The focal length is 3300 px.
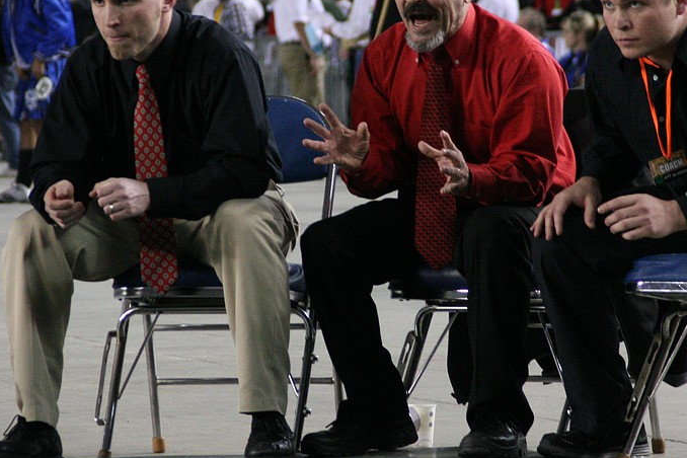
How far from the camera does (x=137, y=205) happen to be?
7.61 m

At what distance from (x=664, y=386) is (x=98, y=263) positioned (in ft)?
7.87

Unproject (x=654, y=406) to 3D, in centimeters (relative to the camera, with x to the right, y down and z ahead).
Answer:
(75, 43, 798)

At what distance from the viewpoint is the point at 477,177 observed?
300 inches

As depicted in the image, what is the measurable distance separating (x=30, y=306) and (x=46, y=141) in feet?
1.86

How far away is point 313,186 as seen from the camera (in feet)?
87.1

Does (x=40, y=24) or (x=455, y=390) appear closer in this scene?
(x=455, y=390)

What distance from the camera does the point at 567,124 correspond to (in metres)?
9.13

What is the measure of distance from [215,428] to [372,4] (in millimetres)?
15893

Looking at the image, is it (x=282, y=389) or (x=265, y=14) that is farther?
(x=265, y=14)

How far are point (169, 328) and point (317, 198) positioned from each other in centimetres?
1507

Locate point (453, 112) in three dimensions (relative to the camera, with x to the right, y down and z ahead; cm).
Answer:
(27, -29, 816)

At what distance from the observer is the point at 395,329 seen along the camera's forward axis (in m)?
12.2

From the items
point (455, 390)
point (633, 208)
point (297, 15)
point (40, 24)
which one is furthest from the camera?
point (297, 15)

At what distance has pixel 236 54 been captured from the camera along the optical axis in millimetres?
8066

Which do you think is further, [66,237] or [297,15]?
[297,15]

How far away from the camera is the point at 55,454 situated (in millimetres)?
7770

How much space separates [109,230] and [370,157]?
0.68 metres

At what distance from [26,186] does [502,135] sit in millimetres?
15862

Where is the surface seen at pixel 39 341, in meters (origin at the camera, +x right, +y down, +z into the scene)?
(-0.71, 0.26, 7.68)

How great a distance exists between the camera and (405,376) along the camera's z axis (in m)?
8.43

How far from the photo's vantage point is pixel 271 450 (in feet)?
25.0

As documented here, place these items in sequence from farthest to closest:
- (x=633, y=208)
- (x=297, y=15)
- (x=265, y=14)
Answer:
(x=265, y=14) > (x=297, y=15) > (x=633, y=208)
